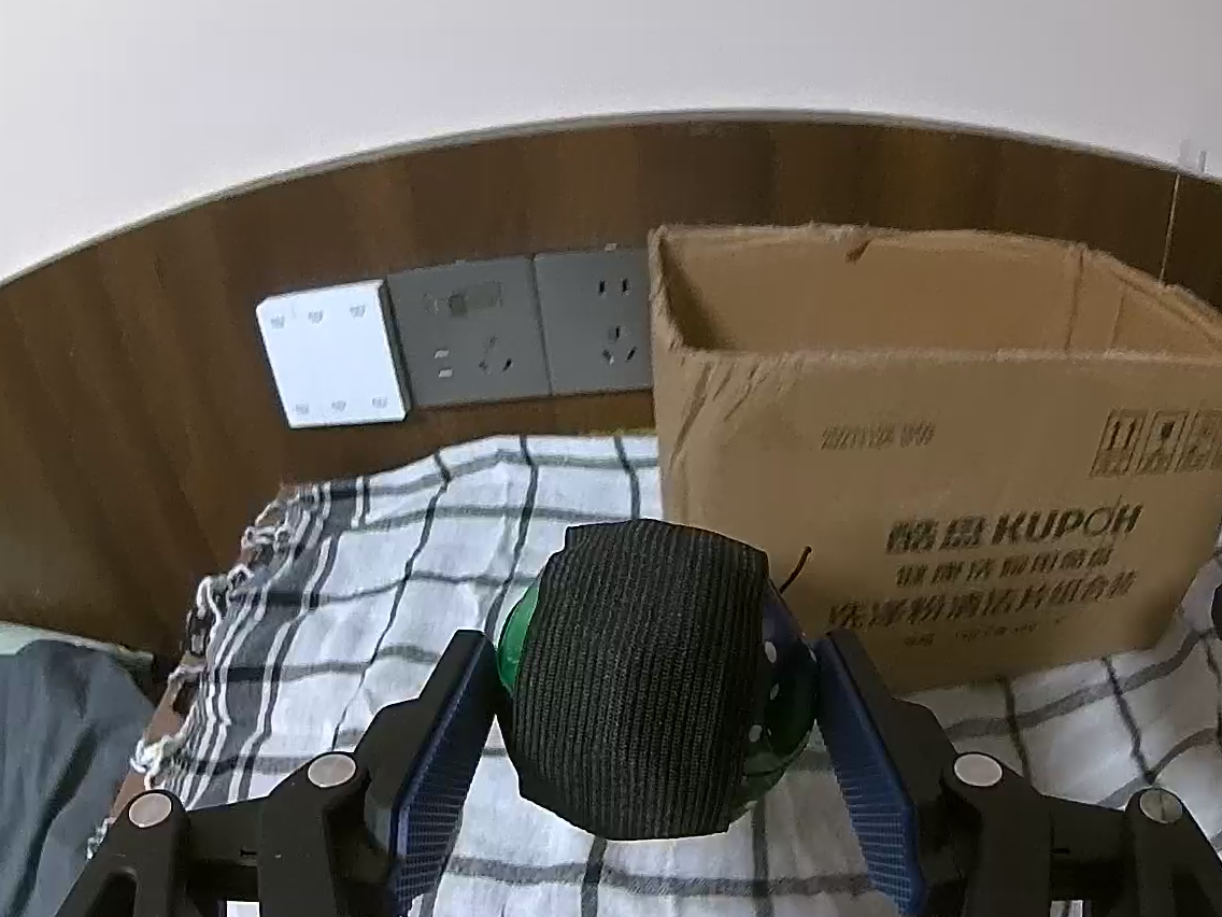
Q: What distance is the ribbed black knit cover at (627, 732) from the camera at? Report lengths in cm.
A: The ribbed black knit cover at (627, 732) sits about 9.0 centimetres away.
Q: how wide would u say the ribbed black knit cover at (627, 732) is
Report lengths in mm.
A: Around 37 millimetres across.
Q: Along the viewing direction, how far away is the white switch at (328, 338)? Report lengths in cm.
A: That's 35.2 centimetres.
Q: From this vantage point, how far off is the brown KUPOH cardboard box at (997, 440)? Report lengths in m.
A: 0.175 metres.
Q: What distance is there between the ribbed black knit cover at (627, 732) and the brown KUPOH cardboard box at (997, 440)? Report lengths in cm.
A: Roughly 14.3 centimetres.
